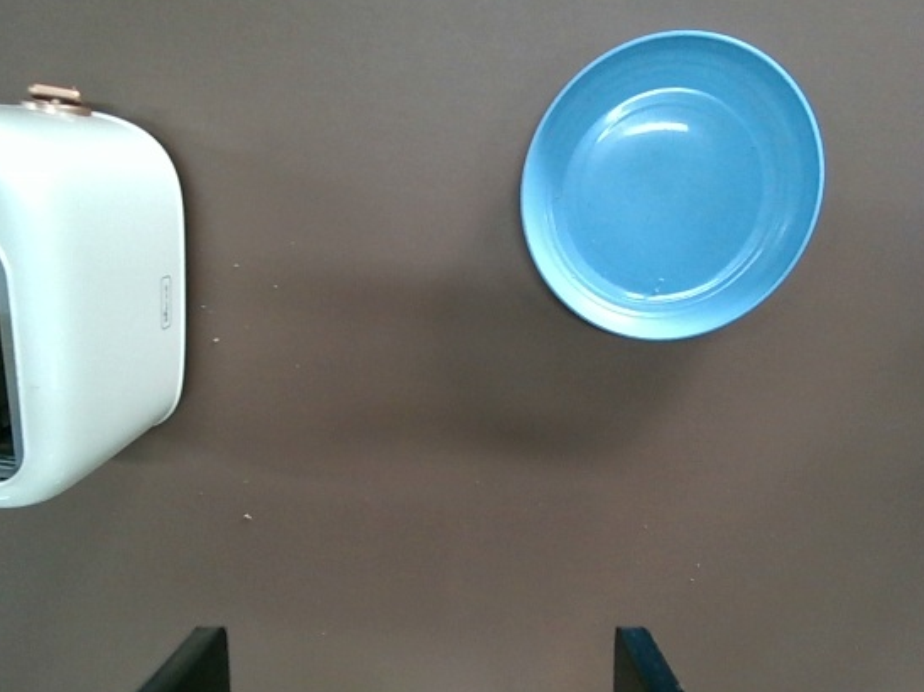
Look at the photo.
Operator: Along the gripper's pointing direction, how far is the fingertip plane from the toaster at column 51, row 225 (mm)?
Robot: 182 millimetres.
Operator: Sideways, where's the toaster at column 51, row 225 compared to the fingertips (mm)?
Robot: 203 millimetres left.
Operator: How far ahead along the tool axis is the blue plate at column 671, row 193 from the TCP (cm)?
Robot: 30.5 centimetres.
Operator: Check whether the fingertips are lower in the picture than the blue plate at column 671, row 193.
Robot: Yes.
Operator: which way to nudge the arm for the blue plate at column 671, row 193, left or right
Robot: Right.
